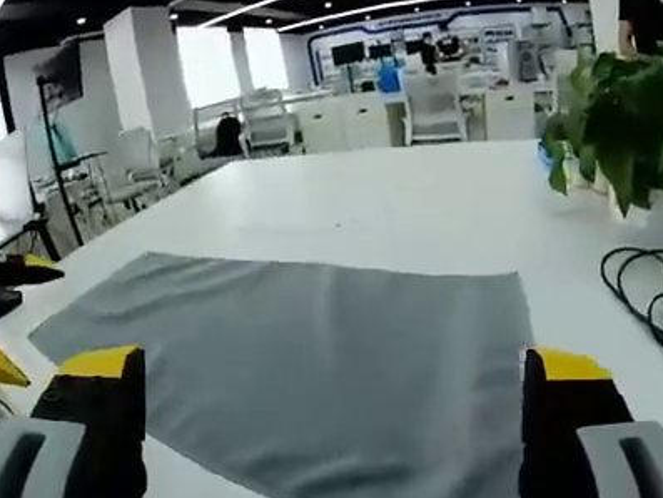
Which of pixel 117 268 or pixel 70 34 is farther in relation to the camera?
pixel 70 34

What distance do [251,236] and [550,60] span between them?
11.227 ft

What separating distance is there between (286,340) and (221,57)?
6429mm

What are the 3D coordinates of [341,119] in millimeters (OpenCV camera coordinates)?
(89, -1094, 2854)

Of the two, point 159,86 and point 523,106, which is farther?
point 159,86

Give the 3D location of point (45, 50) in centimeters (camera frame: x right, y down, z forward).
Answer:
(-430.5, -274.4, 332.6)

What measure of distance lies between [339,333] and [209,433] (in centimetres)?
18.8

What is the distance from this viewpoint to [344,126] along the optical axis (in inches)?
112.89

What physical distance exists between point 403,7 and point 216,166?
485.3 cm

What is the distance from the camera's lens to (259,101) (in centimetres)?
301.8

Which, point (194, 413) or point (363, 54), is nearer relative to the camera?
point (194, 413)

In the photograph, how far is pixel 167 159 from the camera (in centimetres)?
360.2

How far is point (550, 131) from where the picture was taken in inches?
21.46

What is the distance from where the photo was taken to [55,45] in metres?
3.458

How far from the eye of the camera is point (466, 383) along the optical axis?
30.6 centimetres

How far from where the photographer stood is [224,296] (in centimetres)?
51.1

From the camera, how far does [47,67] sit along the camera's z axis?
1416 millimetres
